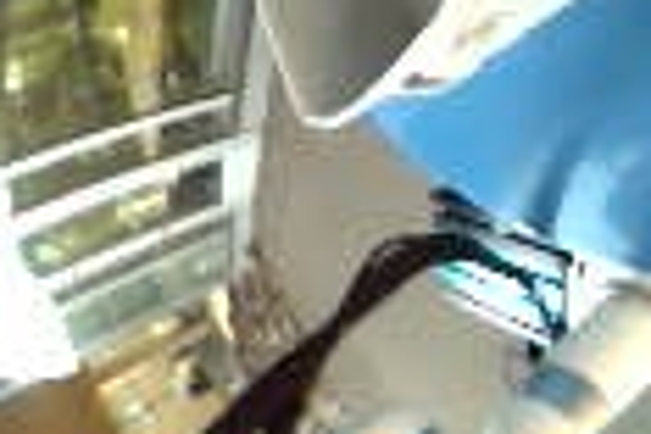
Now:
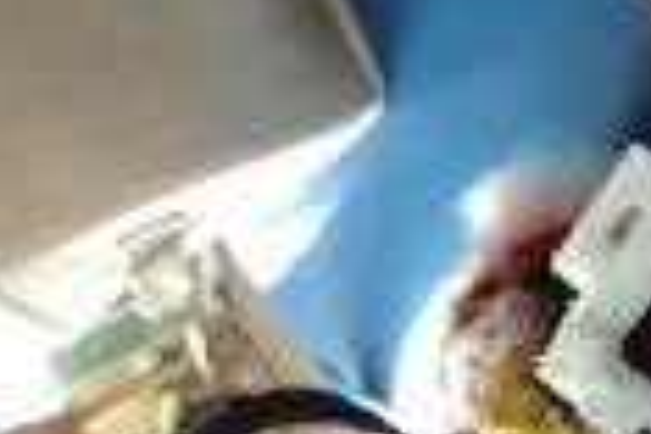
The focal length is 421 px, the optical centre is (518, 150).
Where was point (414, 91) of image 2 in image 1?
out of view
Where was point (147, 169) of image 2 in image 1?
out of view
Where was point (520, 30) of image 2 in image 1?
out of view
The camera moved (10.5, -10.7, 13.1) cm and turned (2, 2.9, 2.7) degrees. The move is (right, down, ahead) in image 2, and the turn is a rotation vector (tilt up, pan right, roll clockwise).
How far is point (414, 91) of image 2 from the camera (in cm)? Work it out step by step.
Match in image 1: out of view, so can't triangulate
Depth ≈ 15.9 cm
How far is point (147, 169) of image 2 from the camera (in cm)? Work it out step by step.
Match in image 1: out of view, so can't triangulate
Depth ≈ 9.5 cm
